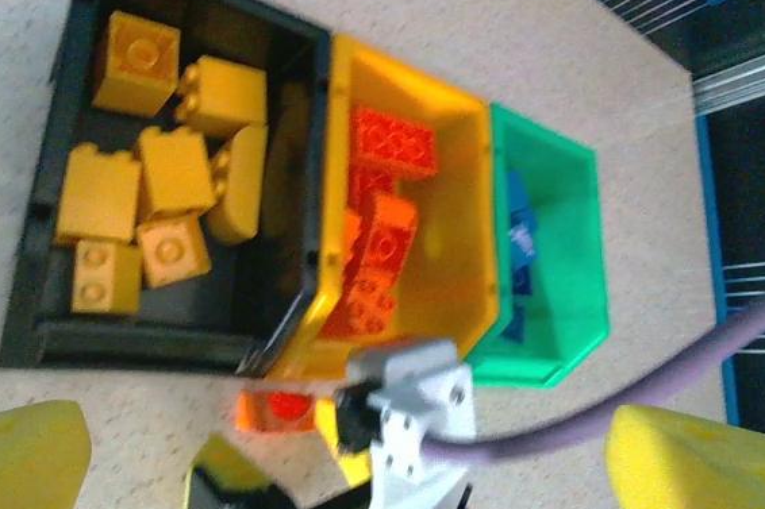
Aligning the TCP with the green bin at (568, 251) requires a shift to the right.
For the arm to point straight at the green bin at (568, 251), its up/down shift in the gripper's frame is 4.6 inches down.
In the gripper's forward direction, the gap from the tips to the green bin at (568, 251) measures 11.2 inches.
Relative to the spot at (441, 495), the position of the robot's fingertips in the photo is higher.
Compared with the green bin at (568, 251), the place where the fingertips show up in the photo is lower.
